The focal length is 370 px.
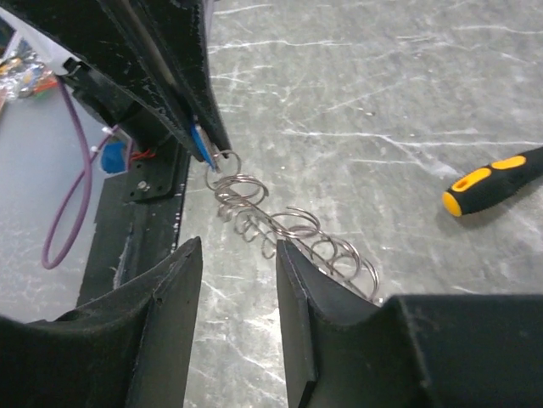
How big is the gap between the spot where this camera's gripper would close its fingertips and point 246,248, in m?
0.207

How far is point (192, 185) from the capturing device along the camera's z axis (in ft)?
1.372

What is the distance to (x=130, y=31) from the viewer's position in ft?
0.319

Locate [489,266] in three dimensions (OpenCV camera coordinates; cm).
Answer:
(15.7, 4.5, 27.3)

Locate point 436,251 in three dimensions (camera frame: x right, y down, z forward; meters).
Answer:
(0.127, 0.036, 0.290)

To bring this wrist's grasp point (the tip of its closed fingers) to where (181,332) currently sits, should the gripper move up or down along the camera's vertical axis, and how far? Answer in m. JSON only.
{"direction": "down", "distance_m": 0.020}

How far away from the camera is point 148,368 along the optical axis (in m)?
0.073

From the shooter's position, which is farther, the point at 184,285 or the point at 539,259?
the point at 539,259

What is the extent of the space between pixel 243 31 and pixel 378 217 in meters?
0.354

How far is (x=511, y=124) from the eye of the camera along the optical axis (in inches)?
12.44

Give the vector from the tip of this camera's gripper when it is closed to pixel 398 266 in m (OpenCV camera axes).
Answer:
(0.113, 0.031, 0.147)

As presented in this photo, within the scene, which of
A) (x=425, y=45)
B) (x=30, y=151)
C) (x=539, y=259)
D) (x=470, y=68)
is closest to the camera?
(x=539, y=259)

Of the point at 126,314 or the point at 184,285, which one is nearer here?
the point at 126,314

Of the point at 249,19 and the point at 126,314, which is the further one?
the point at 249,19

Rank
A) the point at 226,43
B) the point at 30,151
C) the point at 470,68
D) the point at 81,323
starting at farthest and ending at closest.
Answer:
the point at 30,151
the point at 226,43
the point at 470,68
the point at 81,323

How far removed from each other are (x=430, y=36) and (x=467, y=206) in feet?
0.696

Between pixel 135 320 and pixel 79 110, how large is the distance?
60.6 centimetres

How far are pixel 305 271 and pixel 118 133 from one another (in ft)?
1.546

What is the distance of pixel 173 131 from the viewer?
13.9cm

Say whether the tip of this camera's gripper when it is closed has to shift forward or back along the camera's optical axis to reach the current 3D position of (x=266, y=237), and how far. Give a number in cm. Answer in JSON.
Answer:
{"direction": "forward", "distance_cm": 20.2}

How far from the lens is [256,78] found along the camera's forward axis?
0.463 m

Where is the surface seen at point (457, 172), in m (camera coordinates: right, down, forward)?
(0.155, -0.026, 0.313)

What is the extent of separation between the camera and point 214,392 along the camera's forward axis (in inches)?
11.83

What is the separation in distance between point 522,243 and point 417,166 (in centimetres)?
9.9

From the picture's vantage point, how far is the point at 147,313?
0.077 m

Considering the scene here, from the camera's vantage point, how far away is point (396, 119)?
0.359 metres

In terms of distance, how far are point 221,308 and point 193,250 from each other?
0.218 m
